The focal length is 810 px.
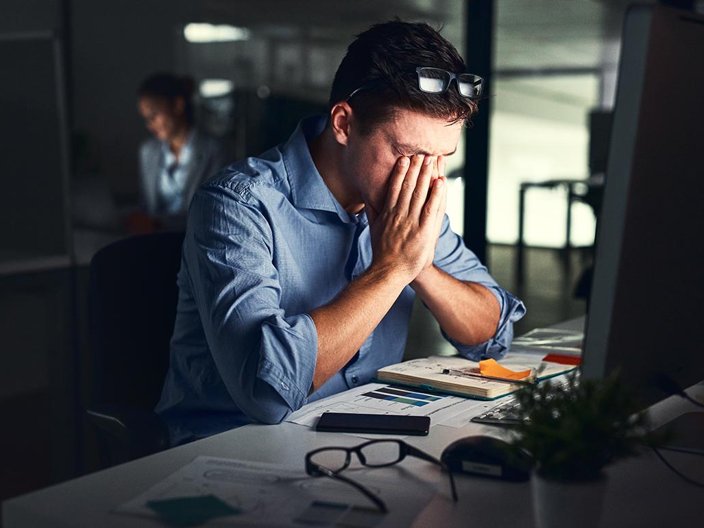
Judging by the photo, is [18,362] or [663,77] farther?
[18,362]

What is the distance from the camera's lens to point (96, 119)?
5.47 meters

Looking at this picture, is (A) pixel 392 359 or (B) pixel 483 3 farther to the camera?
(B) pixel 483 3

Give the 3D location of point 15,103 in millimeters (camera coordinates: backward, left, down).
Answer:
(-3344, 1388, -663)

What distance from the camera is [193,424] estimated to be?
1.44 m

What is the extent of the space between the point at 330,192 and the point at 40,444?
6.65 ft

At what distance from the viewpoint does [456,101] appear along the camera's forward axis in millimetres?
1460

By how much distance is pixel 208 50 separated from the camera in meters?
8.10

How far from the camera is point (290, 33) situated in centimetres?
979

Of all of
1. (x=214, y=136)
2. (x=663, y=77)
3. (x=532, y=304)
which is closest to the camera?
(x=663, y=77)

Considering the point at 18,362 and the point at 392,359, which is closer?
the point at 392,359

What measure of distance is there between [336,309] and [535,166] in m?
10.3

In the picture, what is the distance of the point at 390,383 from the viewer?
1.42 meters

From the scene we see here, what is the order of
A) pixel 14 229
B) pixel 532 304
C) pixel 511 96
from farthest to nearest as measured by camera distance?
1. pixel 511 96
2. pixel 532 304
3. pixel 14 229

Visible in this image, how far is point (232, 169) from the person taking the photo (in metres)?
1.52

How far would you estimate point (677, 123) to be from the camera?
2.75 ft

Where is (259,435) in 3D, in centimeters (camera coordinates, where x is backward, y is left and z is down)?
(-114, 13, 24)

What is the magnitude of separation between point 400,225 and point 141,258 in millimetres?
513

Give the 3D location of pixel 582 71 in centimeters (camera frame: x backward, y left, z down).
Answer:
(-1172, -333, -278)

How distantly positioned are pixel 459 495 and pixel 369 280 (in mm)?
557

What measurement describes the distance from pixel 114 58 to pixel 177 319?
4275mm

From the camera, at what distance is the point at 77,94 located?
207 inches

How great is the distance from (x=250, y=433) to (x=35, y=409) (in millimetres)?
2566
